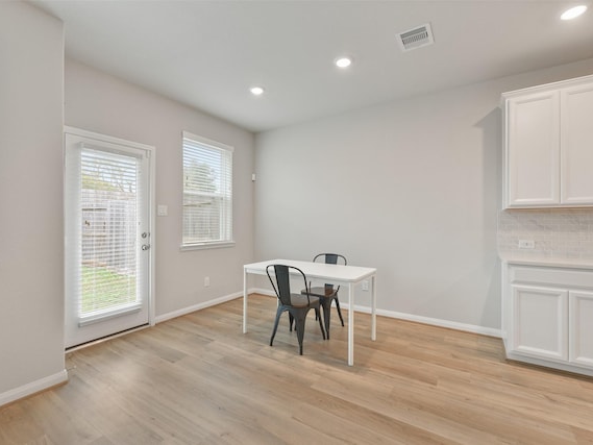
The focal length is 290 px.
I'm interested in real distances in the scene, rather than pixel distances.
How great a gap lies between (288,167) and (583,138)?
10.9ft

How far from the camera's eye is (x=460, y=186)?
325 centimetres

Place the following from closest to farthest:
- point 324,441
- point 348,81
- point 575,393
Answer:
1. point 324,441
2. point 575,393
3. point 348,81

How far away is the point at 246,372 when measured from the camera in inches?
92.1

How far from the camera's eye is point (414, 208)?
3.52 metres

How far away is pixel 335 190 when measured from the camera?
13.4ft

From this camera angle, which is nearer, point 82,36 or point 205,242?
point 82,36

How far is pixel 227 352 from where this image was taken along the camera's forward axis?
106 inches

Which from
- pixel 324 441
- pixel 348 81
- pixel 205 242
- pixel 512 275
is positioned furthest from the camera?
pixel 205 242

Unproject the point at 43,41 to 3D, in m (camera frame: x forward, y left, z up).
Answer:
(2.07, 1.85, 1.33)

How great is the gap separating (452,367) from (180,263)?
3.18 meters

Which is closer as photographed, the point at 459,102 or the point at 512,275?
the point at 512,275

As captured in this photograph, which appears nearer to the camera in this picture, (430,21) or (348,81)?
(430,21)

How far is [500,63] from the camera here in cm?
274

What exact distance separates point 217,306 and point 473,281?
329 centimetres

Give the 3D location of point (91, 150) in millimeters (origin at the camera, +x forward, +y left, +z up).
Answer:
(2782, 2015, 706)

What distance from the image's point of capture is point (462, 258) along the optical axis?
10.6ft

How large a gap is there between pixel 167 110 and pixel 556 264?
426cm

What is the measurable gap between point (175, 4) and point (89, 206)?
196 centimetres

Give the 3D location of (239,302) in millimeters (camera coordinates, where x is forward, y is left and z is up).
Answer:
(4332, 872, -1219)

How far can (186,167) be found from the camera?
12.5ft

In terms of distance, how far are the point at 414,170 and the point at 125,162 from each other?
333cm

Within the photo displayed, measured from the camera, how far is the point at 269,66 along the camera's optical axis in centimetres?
279
